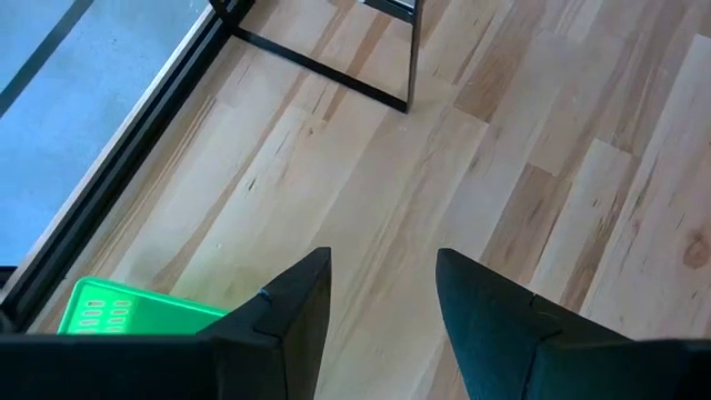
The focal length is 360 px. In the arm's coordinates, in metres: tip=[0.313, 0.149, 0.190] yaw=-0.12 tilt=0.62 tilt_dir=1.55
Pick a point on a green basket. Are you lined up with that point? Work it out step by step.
Green basket: pixel (112, 309)
Where the gripper would land if lowered straight down: (388, 289)
Gap right in the image ≈ -0.228 m
Gap up in the image ≈ -0.016 m
Image right, in the arm's axes = (cos(yaw), sin(yaw)) = (cos(-0.12), sin(-0.12)) = (0.993, -0.120)
Image up, in the arm's axes = (-sin(yaw), cos(yaw)) = (0.120, 0.993)
Move = gap right × image right + gap up × image up = -0.228 × (0.993, -0.120) + (-0.016) × (0.120, 0.993) = (-0.228, 0.011) m
Goal = tip + move = (0.313, 0.149) + (-0.228, 0.011) = (0.085, 0.160) m
Length of the move = √((-0.228)² + 0.011²) = 0.228 m
Lined up (within 0.02 m)? 0.228 ≥ 0.02, so no
